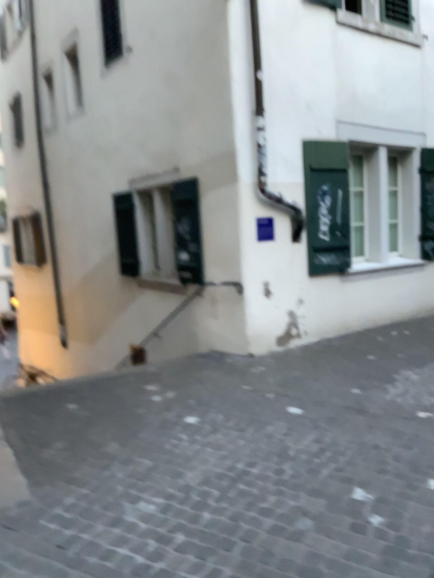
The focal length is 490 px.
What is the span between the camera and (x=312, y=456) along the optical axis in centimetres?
306

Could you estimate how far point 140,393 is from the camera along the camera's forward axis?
4527 mm

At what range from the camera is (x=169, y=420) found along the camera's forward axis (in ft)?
12.4

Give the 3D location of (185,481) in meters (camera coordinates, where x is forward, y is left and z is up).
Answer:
(2.80, 0.18, -1.14)

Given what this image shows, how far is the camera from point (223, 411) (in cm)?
390

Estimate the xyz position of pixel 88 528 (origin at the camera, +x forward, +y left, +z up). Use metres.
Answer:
(2.37, 0.63, -1.20)

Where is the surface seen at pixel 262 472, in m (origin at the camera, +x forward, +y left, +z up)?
(2.87, -0.27, -1.12)

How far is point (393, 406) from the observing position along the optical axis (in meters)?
3.91

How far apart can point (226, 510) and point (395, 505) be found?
88cm

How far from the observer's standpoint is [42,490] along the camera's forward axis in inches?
110

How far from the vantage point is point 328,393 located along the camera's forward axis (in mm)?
4242

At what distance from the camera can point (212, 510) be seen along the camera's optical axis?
8.16ft

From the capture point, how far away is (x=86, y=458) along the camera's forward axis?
3.18 m

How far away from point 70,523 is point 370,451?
6.11 ft
